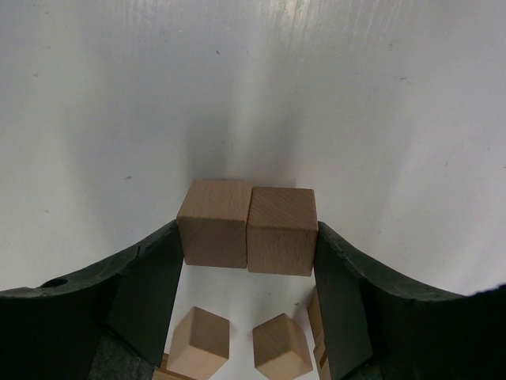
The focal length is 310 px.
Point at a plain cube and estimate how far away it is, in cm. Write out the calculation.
Location: (280, 343)
Endpoints: (253, 355), (306, 342)
Size in the image = √((306 - 253)² + (355 - 342)²) = 55 px
Actual size ≈ 3.8 cm
Depth = focal length × actual size / size in the image = 310 × 3.8 / 55 = 21.4 cm
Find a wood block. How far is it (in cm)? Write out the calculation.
Location: (215, 207)
Endpoints: (210, 265), (216, 180)
Size in the image = √((216 - 210)² + (265 - 180)²) = 85 px
Actual size ≈ 4.0 cm
Depth = focal length × actual size / size in the image = 310 × 4.0 / 85 = 14.6 cm
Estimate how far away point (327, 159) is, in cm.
16.8
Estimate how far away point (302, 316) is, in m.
0.228
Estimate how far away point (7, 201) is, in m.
0.168
